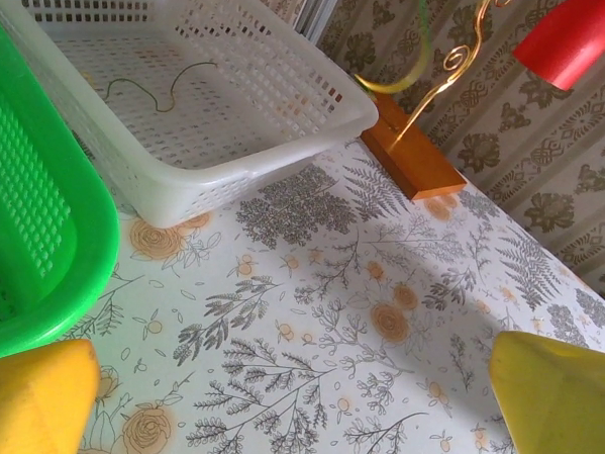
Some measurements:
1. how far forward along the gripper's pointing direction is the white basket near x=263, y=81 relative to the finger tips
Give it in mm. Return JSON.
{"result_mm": 410}
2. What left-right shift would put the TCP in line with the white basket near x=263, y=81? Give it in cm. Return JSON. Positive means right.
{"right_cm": -2.9}
